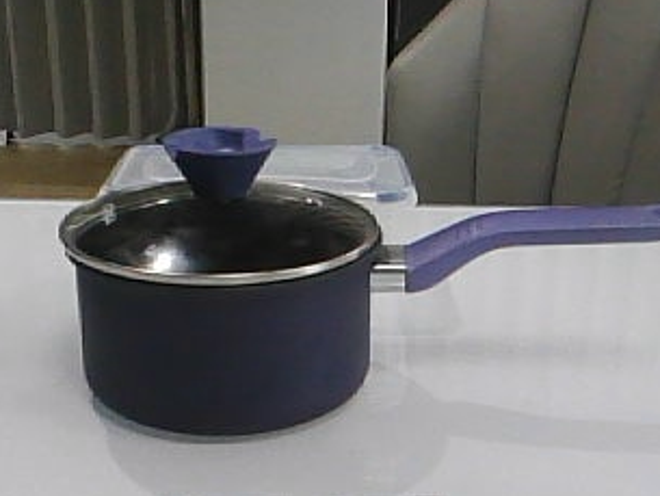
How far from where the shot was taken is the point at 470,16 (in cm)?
163.7

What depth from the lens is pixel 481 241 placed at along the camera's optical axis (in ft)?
1.887

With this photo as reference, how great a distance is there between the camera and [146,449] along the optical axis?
52.8 centimetres

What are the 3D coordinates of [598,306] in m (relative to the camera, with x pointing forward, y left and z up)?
(0.725, -0.180, -0.040)

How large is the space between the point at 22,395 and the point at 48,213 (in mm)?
342

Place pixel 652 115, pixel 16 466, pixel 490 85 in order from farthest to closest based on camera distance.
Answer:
pixel 490 85, pixel 652 115, pixel 16 466

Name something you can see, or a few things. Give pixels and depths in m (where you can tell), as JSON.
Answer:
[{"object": "clear plastic container", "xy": [351, 165]}, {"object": "dark blue lidded saucepan", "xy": [223, 308], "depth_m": 0.509}]

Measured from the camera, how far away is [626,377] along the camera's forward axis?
2.035 ft

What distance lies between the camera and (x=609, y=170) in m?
1.594

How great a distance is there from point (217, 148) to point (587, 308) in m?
0.293

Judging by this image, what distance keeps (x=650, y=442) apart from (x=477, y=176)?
45.10 inches

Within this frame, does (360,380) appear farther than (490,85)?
No

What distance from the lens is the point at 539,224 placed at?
0.574 metres

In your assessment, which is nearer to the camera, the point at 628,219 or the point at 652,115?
the point at 628,219

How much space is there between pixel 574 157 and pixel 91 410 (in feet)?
3.917

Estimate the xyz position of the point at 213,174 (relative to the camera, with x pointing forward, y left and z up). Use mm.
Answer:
(561, 62, 39)

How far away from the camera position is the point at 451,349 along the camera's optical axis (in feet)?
2.145

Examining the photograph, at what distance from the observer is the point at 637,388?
608mm
